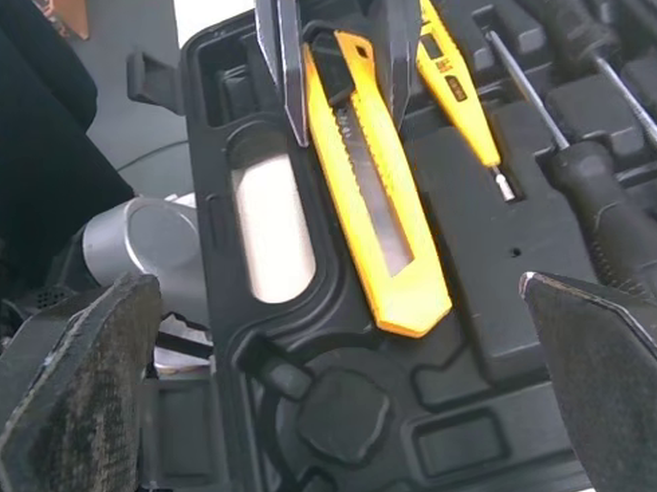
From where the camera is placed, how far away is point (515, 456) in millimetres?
149

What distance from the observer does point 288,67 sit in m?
0.190

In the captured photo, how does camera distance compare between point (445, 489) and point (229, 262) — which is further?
point (229, 262)

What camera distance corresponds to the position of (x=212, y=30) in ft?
0.848

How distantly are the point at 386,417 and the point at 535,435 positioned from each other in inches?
1.65

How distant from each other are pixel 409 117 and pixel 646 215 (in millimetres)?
93

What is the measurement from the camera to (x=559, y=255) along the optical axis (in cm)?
16.8

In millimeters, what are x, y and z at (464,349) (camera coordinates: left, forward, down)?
(-42, 166, 32)

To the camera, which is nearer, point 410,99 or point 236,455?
point 236,455

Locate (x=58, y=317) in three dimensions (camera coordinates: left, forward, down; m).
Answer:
(0.038, 0.072, 0.010)

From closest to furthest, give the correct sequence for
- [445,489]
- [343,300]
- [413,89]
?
[445,489]
[343,300]
[413,89]

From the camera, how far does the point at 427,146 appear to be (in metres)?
0.198

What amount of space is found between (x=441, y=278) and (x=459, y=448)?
5.1 cm

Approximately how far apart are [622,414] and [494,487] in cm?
8.4

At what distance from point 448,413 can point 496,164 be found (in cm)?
9.0

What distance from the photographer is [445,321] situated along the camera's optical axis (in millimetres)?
172

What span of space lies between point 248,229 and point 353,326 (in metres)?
0.069

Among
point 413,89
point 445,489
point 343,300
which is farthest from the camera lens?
point 413,89

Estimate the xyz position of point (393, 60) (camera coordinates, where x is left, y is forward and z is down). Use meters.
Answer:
(-0.024, 0.194, -0.069)

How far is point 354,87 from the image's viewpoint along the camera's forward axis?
0.664 ft

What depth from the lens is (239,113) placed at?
0.787 ft

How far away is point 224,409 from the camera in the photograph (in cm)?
16.1

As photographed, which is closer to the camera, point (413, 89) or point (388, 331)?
point (388, 331)
